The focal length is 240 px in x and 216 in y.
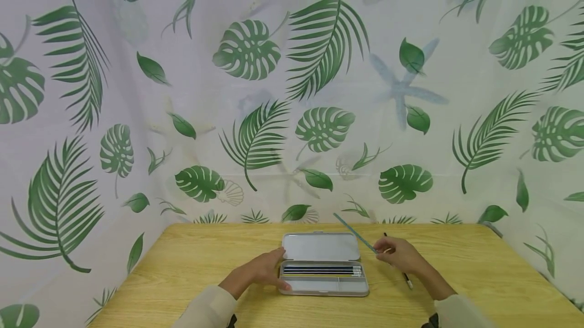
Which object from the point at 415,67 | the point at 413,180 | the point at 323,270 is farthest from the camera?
the point at 413,180

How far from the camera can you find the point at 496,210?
0.68 meters

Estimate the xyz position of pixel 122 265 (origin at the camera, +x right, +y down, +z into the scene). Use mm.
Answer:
(-399, 279, 582)

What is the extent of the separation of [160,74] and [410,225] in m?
0.82

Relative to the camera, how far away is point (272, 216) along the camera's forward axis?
76.1cm

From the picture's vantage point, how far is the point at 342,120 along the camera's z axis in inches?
23.03

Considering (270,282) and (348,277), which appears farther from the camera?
(348,277)

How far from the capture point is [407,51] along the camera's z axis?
1.649 ft

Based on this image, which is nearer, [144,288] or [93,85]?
[93,85]

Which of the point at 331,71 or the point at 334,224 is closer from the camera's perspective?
the point at 331,71

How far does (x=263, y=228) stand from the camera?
2.452 feet

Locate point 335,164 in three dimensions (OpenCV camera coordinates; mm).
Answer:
(140, 5, 646)

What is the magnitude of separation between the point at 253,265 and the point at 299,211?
0.28 metres

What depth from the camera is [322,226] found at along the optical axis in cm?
74.8

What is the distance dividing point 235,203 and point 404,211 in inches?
20.28

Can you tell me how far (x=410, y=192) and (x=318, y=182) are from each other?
0.856 feet

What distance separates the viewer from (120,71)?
545 mm

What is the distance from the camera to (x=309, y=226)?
75.0cm

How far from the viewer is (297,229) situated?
0.74 m

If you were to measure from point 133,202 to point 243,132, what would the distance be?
1.098 ft

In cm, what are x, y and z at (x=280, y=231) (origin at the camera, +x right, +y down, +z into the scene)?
(-1.3, 23.2, 72.9)

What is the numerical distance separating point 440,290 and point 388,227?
31.6cm

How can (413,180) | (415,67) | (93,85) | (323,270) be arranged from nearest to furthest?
(93,85) < (415,67) < (323,270) < (413,180)
